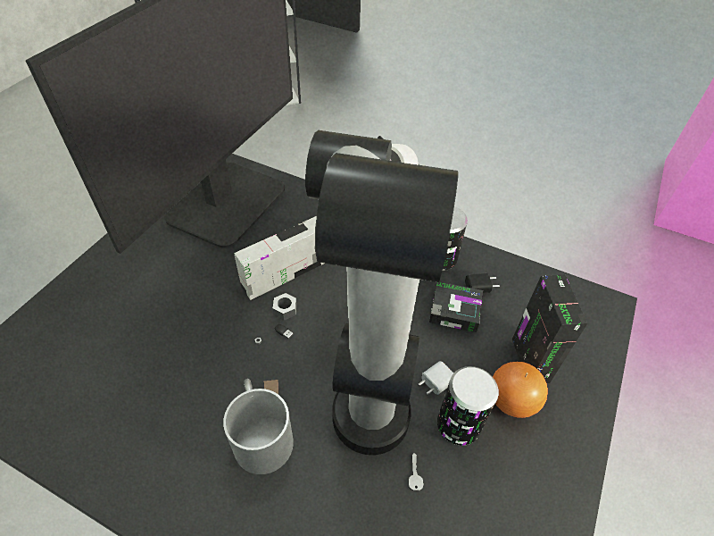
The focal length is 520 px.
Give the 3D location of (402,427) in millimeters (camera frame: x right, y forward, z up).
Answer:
(66, 748, -229)

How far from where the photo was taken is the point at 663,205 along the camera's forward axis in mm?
2062

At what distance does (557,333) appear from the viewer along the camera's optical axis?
72.5 centimetres

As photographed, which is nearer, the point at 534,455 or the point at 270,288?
the point at 534,455

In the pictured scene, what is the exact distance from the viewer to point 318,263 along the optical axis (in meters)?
0.982

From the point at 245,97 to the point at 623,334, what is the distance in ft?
2.687

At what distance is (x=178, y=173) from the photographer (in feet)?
2.993

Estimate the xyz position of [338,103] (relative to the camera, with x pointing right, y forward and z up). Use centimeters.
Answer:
(-9.2, 262.3, 83.0)

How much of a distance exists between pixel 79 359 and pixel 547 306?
73.7 cm

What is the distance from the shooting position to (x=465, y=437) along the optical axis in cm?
74.2

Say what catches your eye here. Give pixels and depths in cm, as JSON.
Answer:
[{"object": "can", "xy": [467, 405], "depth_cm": 68.0}, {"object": "box", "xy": [278, 259], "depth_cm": 90.4}, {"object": "nut", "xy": [285, 301], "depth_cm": 92.2}, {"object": "mug", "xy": [259, 429], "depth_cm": 77.3}]

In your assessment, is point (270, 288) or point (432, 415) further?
point (270, 288)

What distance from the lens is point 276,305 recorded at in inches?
35.51

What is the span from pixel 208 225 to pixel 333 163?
70.7 centimetres

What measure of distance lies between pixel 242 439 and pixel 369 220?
51.4 centimetres

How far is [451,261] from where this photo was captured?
970mm

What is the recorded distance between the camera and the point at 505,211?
213.3 centimetres

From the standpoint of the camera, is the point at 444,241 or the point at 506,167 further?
the point at 506,167
